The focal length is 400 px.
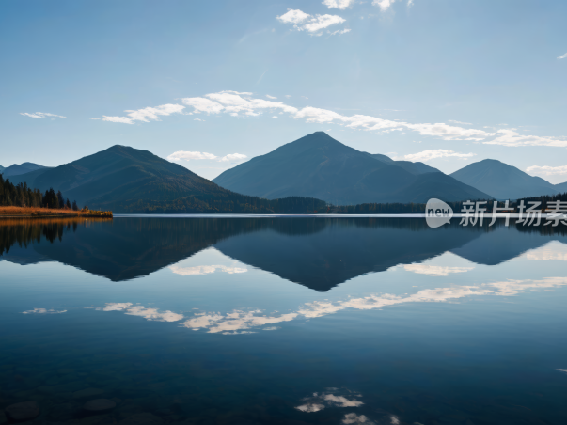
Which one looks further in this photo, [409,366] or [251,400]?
[409,366]

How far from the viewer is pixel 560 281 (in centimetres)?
3005

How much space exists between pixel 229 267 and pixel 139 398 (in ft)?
82.6

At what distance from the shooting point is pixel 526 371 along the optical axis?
41.9 ft

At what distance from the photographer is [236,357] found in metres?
12.9

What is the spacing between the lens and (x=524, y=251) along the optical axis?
168 ft

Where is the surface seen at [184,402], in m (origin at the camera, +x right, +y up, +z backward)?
(-2.42, -4.65, -9.69)

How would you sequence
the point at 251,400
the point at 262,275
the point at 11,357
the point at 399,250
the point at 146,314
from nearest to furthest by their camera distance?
1. the point at 251,400
2. the point at 11,357
3. the point at 146,314
4. the point at 262,275
5. the point at 399,250

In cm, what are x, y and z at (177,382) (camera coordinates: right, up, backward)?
(-291, -464, -1084)

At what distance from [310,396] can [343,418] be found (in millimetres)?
1259

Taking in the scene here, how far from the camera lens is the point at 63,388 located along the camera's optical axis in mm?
10120

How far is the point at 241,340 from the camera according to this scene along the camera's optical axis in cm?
1474

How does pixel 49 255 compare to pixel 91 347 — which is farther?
pixel 49 255

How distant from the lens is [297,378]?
37.7ft

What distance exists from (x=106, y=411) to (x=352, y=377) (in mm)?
6615

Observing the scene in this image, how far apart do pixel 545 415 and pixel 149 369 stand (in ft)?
33.7

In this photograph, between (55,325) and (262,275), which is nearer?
(55,325)

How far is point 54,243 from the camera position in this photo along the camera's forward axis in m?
55.8

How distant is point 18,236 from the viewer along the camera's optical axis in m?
64.9

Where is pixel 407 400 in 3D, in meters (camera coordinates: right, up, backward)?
(3.12, -4.76, -10.44)

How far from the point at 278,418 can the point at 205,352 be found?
16.2ft

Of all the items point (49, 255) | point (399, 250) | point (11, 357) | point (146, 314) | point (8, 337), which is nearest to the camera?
point (11, 357)

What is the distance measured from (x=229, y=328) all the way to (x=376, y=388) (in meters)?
7.16
